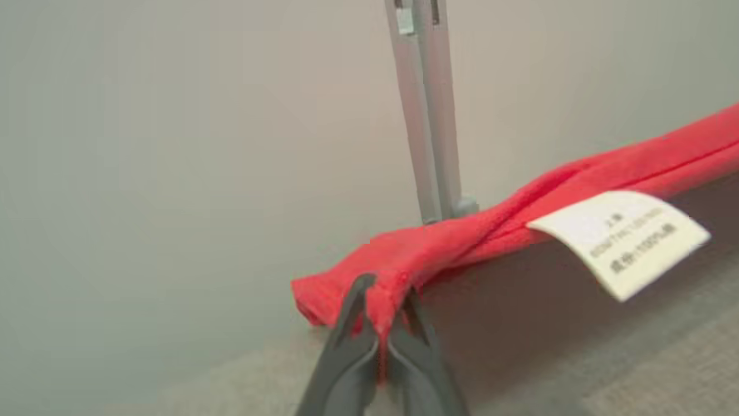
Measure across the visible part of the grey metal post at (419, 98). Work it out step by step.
Actual size ≈ 6.4 cm
Edges: (400, 101), (452, 93)
Apparent size = √((452 − 400)² + (101 − 93)²) = 53 px
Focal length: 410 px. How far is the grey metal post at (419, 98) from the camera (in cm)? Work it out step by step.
Depth = focal length × actual size / apparent size = 410 × 6.4 / 53 = 49.5 cm
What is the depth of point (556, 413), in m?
0.160
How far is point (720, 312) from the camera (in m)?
0.184
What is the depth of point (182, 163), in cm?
42.3
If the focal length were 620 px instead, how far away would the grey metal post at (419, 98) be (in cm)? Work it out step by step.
Depth = focal length × actual size / apparent size = 620 × 6.4 / 53 = 74.9 cm
